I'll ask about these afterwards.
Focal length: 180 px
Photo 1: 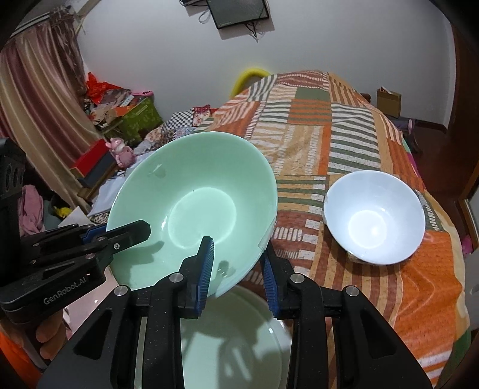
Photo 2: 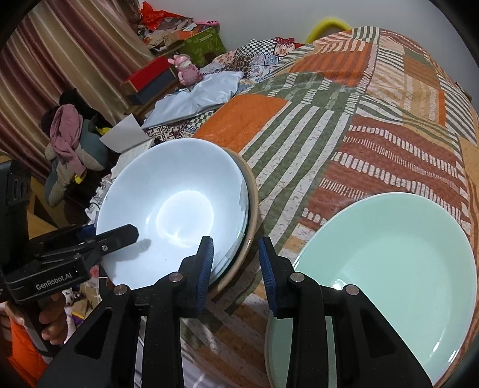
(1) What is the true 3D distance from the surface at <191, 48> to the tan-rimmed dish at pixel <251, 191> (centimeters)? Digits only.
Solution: 147.9
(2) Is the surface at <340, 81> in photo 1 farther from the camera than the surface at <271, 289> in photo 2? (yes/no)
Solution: Yes
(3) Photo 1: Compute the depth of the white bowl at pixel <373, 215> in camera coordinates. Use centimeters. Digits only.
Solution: 21.1
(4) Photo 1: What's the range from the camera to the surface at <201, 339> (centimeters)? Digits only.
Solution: 16.2
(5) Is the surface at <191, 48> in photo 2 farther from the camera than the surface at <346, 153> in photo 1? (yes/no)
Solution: Yes
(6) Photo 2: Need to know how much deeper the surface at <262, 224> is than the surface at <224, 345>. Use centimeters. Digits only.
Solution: 5.6
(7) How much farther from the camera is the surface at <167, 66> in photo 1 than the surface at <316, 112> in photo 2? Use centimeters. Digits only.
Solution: 103.3
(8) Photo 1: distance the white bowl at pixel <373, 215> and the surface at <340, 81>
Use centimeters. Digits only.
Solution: 65.8
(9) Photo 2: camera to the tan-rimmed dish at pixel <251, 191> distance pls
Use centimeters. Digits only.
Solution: 12.6
